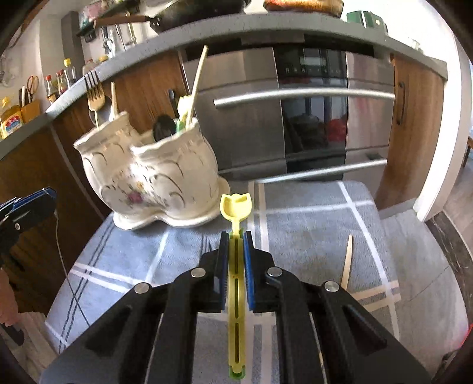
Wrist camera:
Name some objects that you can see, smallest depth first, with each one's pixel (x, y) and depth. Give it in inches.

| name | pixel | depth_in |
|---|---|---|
| wooden chopstick | [346, 271] | 5.4 |
| black spoon | [164, 126] | 7.8 |
| stainless steel oven | [281, 111] | 15.5 |

